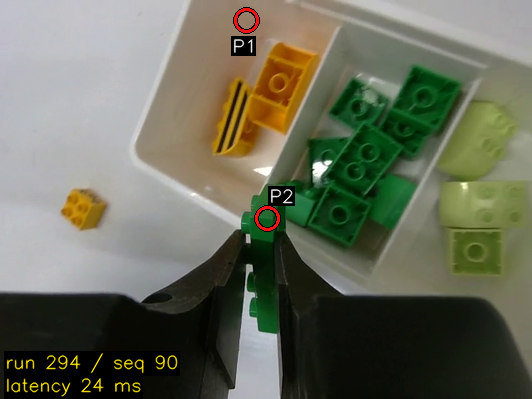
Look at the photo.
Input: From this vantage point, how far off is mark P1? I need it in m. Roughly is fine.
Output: 0.24
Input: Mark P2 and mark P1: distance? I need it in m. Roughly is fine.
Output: 0.18
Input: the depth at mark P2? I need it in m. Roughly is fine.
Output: 0.13
